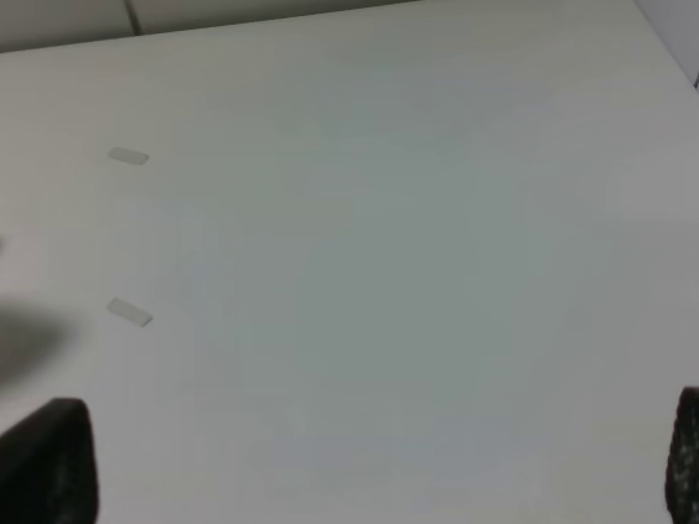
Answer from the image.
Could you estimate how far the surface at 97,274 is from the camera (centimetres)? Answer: 50 cm.
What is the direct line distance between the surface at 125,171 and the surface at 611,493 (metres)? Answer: 0.40 m.
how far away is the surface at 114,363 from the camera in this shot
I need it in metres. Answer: 0.45 m.
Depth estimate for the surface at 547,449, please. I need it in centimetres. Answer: 39 cm.
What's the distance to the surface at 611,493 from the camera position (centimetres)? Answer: 37 cm.
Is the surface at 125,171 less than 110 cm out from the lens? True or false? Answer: True.
